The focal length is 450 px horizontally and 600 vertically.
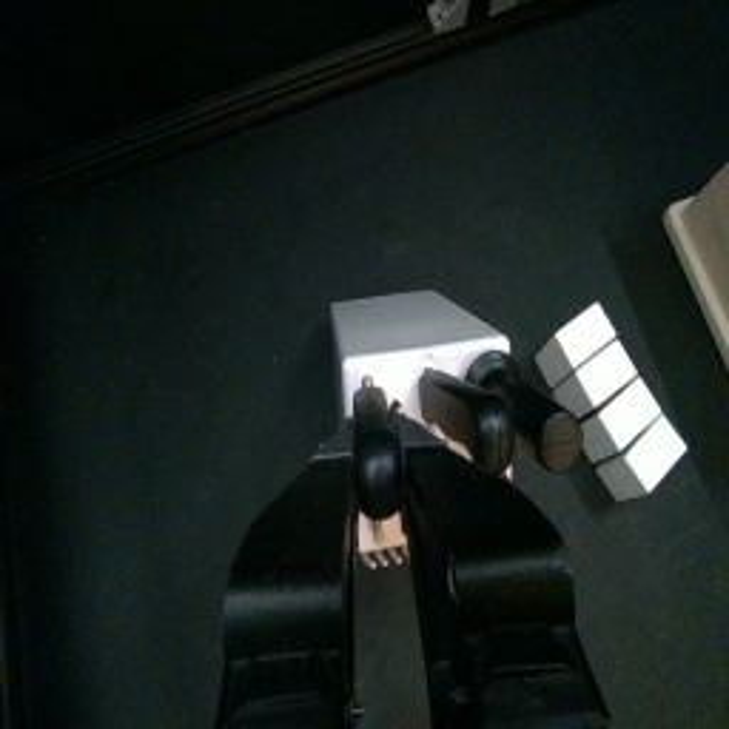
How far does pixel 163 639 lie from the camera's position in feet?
0.971

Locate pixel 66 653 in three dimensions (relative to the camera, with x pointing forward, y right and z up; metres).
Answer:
(0.296, -0.200, -0.144)

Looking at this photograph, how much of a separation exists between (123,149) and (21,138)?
75mm

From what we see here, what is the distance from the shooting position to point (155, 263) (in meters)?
0.363

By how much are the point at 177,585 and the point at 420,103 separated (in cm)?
34.8

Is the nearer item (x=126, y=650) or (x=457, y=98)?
(x=126, y=650)

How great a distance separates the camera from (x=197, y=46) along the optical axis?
353 millimetres

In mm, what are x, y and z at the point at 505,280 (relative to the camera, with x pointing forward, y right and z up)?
(350, 109, 51)

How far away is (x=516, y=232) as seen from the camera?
0.360 m

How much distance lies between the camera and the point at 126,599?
11.91 inches

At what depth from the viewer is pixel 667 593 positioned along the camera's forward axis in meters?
0.293

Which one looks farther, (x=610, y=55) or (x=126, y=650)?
(x=610, y=55)

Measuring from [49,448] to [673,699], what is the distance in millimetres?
446

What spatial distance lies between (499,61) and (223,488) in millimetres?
362

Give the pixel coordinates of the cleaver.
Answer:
(397, 337)

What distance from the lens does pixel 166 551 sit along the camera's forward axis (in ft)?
1.015

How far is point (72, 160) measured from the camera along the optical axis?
380 mm
